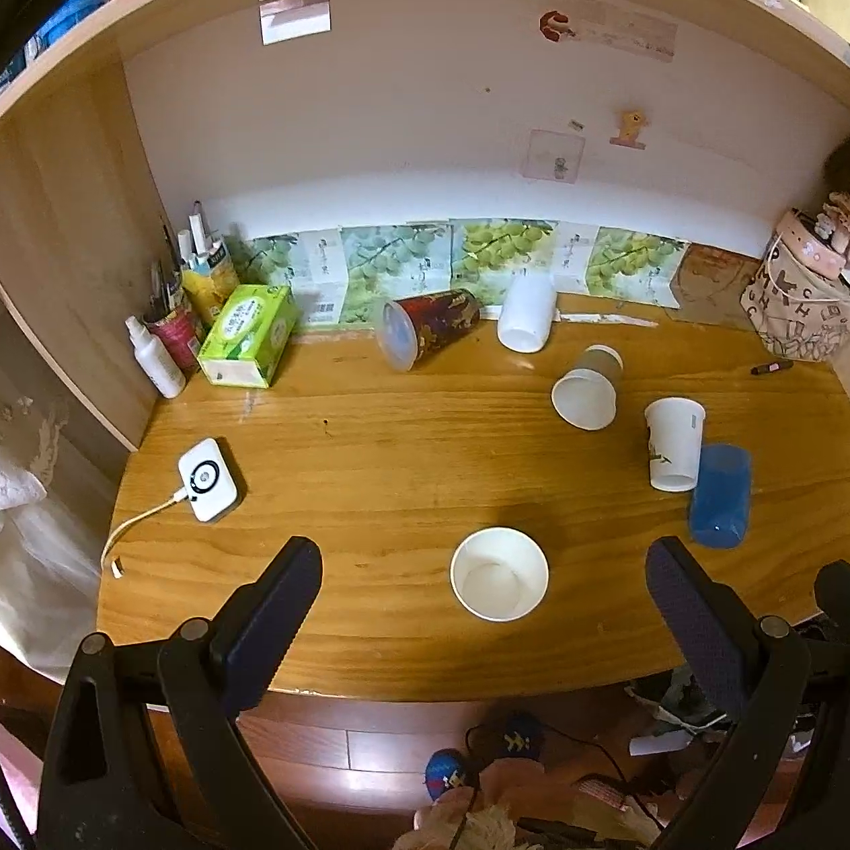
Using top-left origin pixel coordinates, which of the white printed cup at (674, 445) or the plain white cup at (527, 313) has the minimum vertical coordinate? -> the plain white cup
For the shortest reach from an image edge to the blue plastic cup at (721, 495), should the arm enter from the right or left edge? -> right
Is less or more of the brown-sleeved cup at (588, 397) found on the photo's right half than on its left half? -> more
